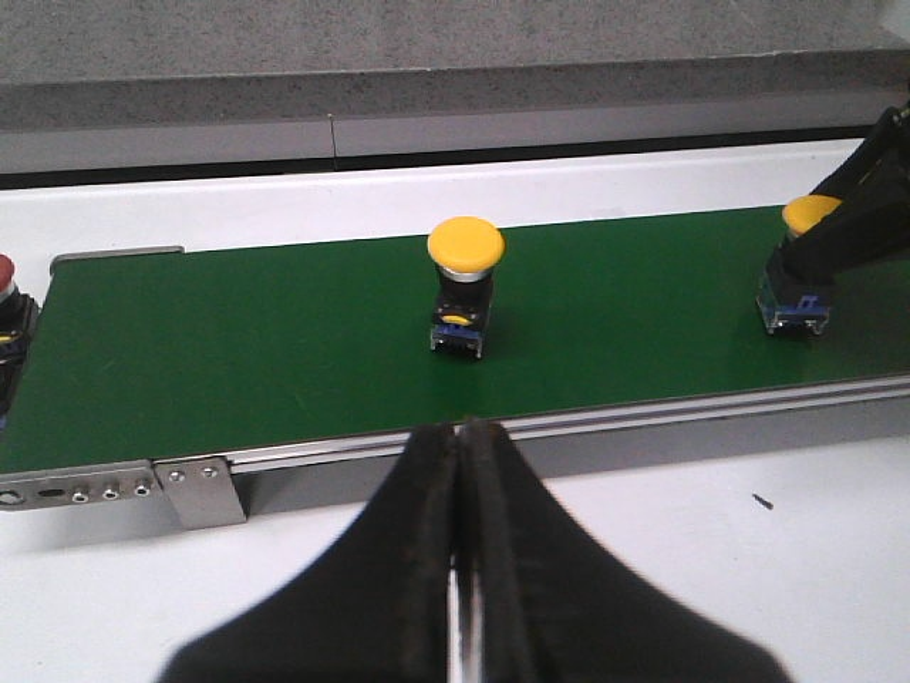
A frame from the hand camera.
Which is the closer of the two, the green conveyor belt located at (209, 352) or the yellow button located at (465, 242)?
The yellow button, it seems.
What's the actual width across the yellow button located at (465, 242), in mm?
About 36 mm, judging by the image.
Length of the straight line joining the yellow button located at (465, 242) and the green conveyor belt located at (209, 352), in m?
Somewhere around 0.159 m.
